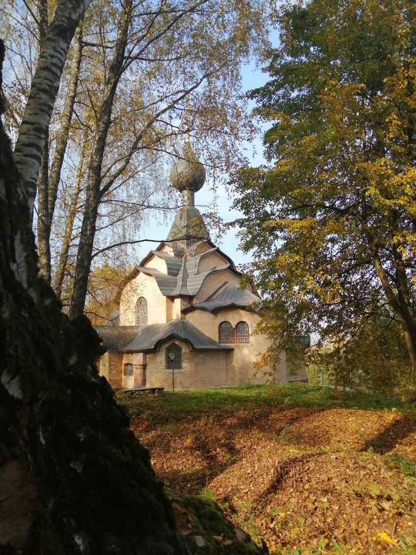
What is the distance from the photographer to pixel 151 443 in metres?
6.80

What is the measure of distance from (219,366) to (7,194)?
23821 millimetres

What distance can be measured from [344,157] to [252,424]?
583 centimetres

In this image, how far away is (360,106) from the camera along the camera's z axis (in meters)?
8.32

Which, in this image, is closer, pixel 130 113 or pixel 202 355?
pixel 130 113

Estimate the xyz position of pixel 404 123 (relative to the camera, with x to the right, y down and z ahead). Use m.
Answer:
(4.06, -3.18, 8.23)

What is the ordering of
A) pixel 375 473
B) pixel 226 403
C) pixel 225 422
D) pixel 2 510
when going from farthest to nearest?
pixel 226 403 > pixel 225 422 > pixel 375 473 > pixel 2 510

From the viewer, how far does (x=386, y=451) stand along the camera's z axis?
6.34 m

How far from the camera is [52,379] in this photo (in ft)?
3.96

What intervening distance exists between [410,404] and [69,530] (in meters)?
11.8

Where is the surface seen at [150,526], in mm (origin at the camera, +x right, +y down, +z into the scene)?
(-197, 851, 1367)

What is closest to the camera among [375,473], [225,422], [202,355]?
[375,473]

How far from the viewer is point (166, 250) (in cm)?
3206

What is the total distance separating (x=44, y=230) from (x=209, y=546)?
705 centimetres

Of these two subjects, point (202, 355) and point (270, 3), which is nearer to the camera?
point (270, 3)

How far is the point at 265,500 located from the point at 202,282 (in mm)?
22982

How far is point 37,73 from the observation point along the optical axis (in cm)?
472

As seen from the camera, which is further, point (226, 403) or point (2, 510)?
point (226, 403)

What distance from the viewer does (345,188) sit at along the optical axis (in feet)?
26.7

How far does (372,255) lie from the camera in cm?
883

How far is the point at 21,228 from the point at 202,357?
23110mm

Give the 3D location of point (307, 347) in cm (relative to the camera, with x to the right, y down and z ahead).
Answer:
(247, 175, 992)

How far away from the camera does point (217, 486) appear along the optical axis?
194 inches
